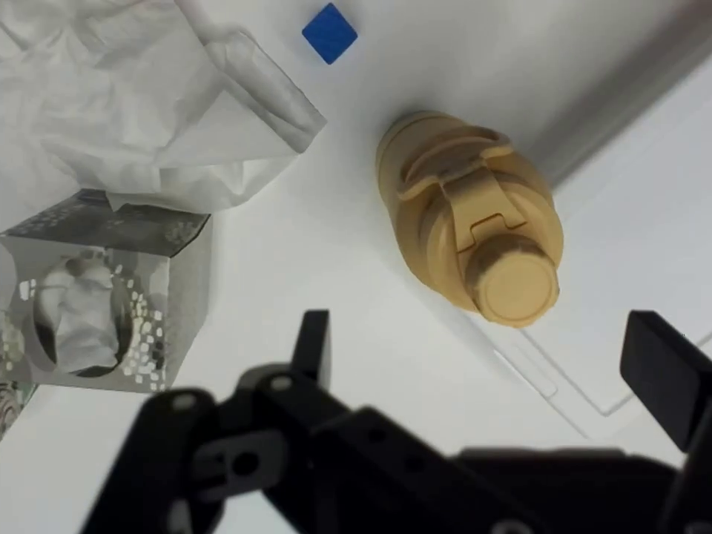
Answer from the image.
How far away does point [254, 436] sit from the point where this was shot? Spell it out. one hundred thirteen millimetres
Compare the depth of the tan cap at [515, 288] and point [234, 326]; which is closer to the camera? the tan cap at [515, 288]
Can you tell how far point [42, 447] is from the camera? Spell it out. five hundred seventy-seven millimetres
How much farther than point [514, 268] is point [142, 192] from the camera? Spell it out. two hundred two millimetres
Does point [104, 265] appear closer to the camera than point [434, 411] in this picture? yes
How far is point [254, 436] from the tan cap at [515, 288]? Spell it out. one hundred sixty-one millimetres
